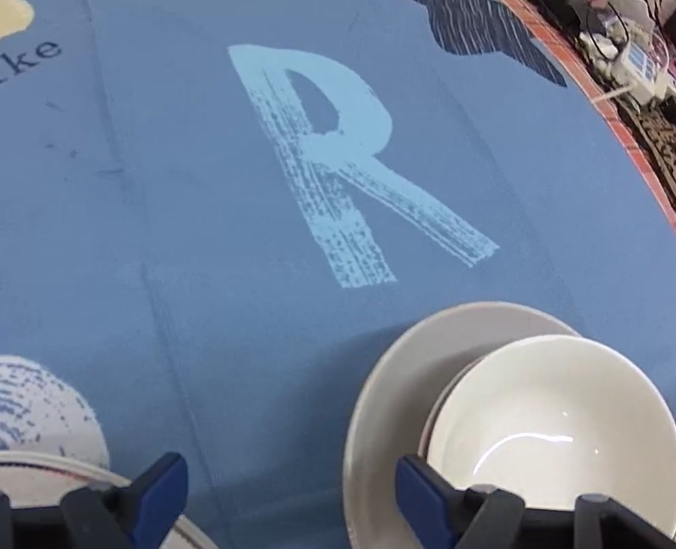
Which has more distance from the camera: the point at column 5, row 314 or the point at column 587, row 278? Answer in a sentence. In this photo, of the point at column 587, row 278 and the point at column 5, row 314, the more distant one is the point at column 587, row 278.
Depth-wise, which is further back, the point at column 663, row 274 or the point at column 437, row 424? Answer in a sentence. In terms of distance to the camera, between the point at column 663, row 274 and the point at column 437, row 424 the larger belongs to the point at column 663, row 274.
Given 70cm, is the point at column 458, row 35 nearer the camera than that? yes
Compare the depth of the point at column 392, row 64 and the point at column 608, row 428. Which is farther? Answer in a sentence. Between the point at column 392, row 64 and the point at column 608, row 428, the object deeper in the scene is the point at column 392, row 64.
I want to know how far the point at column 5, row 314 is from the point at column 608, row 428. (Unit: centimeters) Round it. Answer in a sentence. The distance of the point at column 5, row 314 from the point at column 608, row 428 is about 27cm.
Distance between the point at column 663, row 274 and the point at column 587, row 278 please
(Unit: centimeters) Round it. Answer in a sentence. As the crow flies, the point at column 663, row 274 to the point at column 587, row 278 is 11cm.
